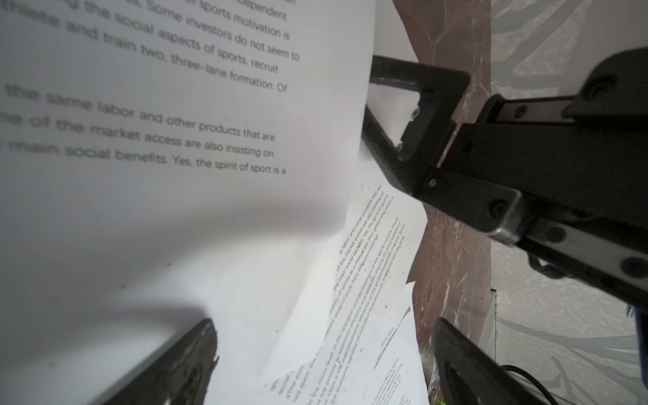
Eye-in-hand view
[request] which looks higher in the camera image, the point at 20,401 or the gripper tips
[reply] The gripper tips.
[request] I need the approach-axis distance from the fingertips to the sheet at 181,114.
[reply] Around 0.027 meters.
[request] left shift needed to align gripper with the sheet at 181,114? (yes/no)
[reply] Yes.
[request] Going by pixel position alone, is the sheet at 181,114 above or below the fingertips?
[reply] Above.
